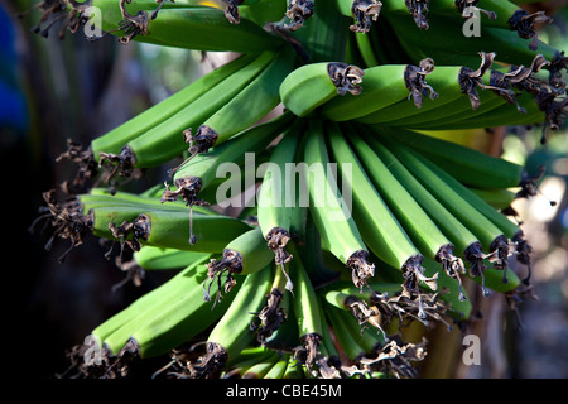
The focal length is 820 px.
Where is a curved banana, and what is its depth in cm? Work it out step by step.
Pixel: (318, 85)
Edges: (280, 97), (362, 71)
Apparent size = sqrt((362 - 280)**2 + (97 - 71)**2) = 86 px
True size ~ 6.1 cm
Depth = focal length * true size / apparent size = 820 * 6.1 / 86 = 58.2 cm
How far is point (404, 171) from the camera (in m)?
0.642
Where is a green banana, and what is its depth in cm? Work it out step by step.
Pixel: (184, 119)
Edges: (119, 171), (274, 56)
Apparent size = sqrt((274 - 119)**2 + (171 - 56)**2) = 193 px
True size ~ 14.9 cm
Depth = focal length * true size / apparent size = 820 * 14.9 / 193 = 63.3 cm
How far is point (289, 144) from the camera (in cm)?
65.0
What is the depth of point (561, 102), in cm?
61.6
